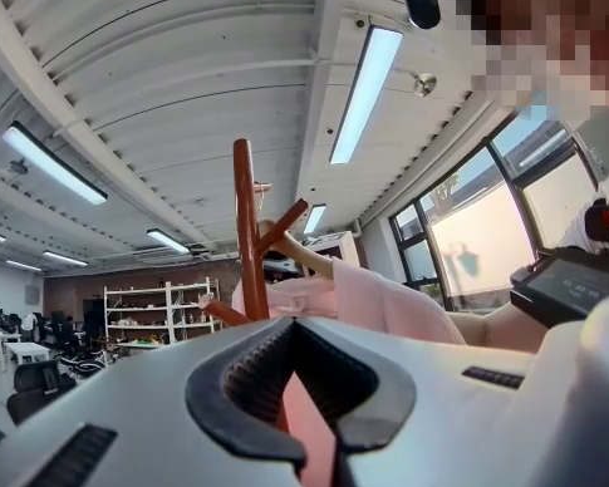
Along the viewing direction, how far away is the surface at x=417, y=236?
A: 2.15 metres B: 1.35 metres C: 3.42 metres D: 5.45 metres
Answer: C: 3.42 metres
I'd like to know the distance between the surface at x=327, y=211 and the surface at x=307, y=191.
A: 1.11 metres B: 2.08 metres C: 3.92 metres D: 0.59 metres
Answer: A: 1.11 metres
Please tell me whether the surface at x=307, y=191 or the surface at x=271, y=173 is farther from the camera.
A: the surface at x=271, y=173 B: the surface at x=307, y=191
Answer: B: the surface at x=307, y=191
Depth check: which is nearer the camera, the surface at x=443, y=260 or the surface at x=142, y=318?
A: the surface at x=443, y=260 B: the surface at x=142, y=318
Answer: A: the surface at x=443, y=260
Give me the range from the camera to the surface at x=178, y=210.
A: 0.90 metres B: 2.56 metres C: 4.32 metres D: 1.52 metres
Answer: B: 2.56 metres
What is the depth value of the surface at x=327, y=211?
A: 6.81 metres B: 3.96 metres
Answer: B: 3.96 metres
